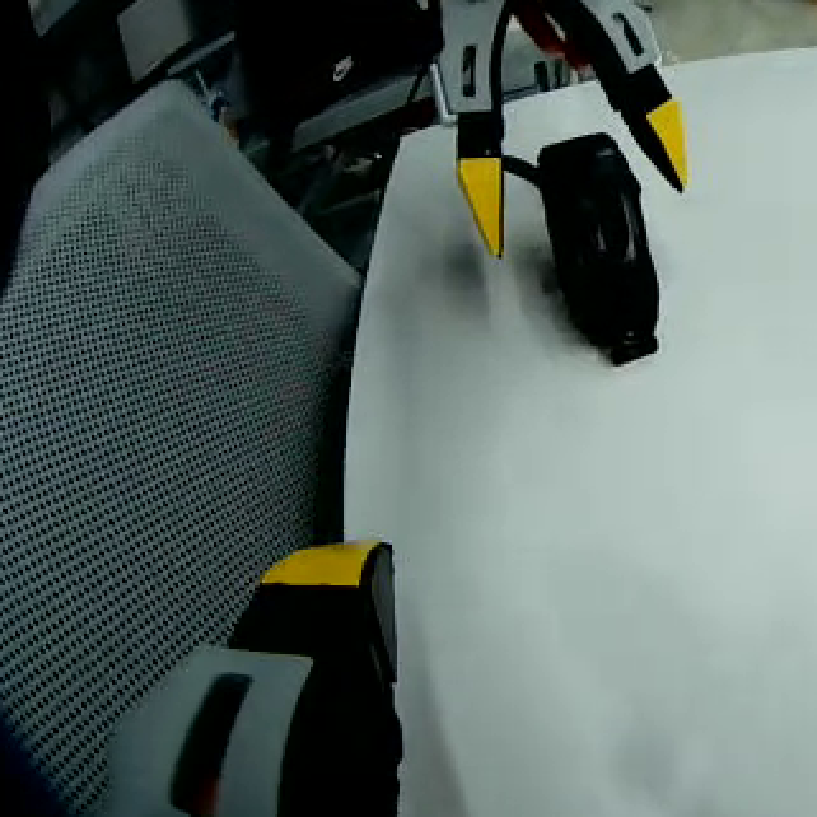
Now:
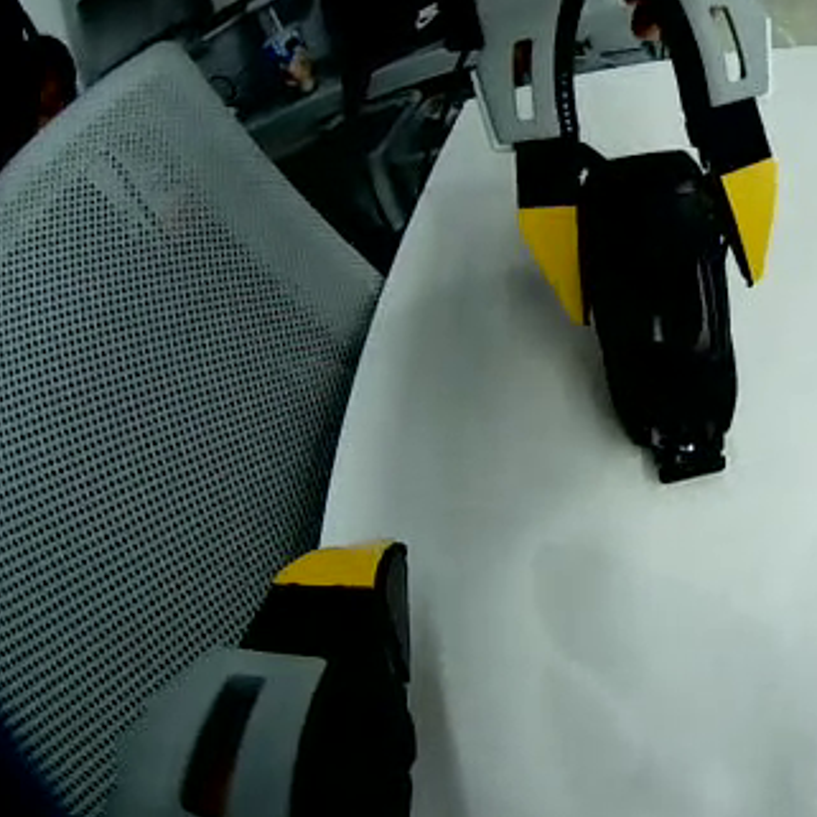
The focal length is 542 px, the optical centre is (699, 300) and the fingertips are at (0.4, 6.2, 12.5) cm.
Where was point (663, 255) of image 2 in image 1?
[592, 206]
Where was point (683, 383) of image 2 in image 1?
[619, 286]
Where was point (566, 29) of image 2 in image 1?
[498, 42]
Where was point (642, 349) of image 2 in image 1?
[586, 267]
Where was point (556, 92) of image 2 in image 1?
[490, 82]
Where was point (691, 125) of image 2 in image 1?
[609, 91]
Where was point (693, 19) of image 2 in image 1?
[602, 22]
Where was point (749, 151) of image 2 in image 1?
[658, 98]
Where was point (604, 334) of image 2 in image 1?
[557, 258]
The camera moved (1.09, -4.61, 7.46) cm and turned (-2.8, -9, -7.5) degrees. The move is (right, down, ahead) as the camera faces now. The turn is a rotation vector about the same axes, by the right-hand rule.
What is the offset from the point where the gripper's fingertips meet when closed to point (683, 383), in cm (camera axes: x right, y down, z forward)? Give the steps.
Same point in image 1: (619, 286)
Lens distortion: small
Corrected for the turn = (619, 286) rotated by (2.8, 9, 7.5) degrees = (709, 255)
Disparity in y = 255 − 383 = -128 px
Pixels from centre = 255 − 300 = -45 px
Depth = (focal length × move down − pixels from centre × move ahead) ÷ disparity = (542 × (-4.61) − (-45) × 7.46) ÷ (-128) = (-2498.62 − (-335.7)) ÷ (-128) = -2162.92 ÷ (-128) = 16.9 cm
Right of the camera = (x − centre x) × depth ÷ focal length = (683 − 699) × 16.9 ÷ 542 = -0.5 cm
Down from the camera = (y − centre y) × depth ÷ focal length = (383 − 300) × 16.9 ÷ 542 = 2.6 cm
Offset = (right, down, depth) − fingertips = (-0.5, 2.6, 16.9) − (0.4, 6.2, 12.5) = (-0.9, -3.6, 4.4) cm
Would closing now pinch that exact spot? no
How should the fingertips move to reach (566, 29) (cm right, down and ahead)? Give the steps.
Same point in image 1: (498, 42)
Lens distortion: too large to triangulate
Estimated depth ≈ 15.8 cm
Right of the camera ≈ -4.4 cm
Down from the camera ≈ -8.9 cm
Offset = (right, down, depth) − fingertips = (-4.4, -8.9, 15.8) − (0.4, 6.2, 12.5) = (-4.8, -15.1, 3.3) cm
Would closing now pinch that exact spot? no
